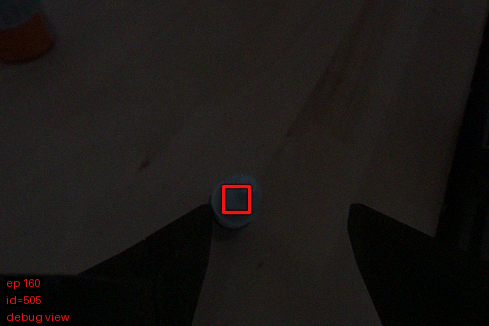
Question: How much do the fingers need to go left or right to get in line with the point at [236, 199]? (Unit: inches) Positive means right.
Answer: -0.5

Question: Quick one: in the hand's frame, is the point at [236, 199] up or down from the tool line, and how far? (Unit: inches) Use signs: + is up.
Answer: 0.3

